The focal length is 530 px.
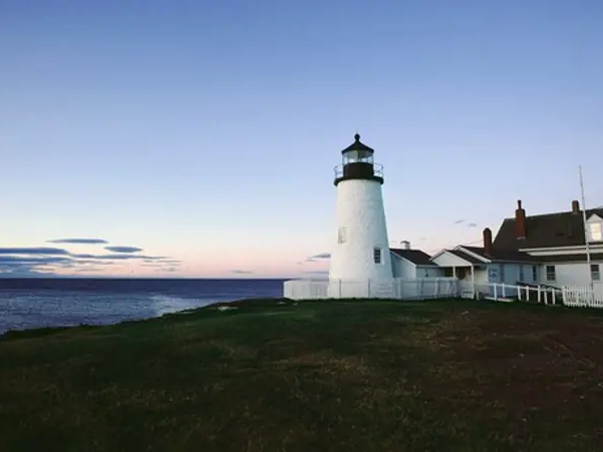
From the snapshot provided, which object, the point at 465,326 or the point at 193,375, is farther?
the point at 465,326

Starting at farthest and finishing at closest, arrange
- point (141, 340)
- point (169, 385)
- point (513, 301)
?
point (513, 301)
point (141, 340)
point (169, 385)

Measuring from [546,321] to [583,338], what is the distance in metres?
3.15

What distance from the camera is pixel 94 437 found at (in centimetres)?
766

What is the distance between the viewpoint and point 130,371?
1096 cm

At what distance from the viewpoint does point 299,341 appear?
14.2 m

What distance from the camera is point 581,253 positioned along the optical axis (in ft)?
112

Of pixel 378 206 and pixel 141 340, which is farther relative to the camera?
pixel 378 206

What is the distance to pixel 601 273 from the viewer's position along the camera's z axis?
3223cm

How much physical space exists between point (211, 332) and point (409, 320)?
6738 millimetres

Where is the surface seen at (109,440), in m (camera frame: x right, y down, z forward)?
(-2.73, 3.06, 7.58)

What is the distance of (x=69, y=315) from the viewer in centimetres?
4093

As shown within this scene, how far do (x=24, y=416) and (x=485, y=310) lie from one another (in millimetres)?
17482

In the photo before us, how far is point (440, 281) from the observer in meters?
30.3

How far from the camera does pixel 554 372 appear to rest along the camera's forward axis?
11352mm

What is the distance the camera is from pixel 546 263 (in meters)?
34.4

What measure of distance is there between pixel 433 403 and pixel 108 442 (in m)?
5.34

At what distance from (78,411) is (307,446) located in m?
3.85

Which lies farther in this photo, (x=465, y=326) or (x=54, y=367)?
(x=465, y=326)

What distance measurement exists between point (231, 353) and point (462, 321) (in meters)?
8.74

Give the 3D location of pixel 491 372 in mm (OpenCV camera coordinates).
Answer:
(4092, 3161, 11294)

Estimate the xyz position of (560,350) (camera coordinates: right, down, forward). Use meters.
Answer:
(6.66, 3.20, 13.42)

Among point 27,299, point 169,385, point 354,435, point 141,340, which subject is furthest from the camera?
point 27,299
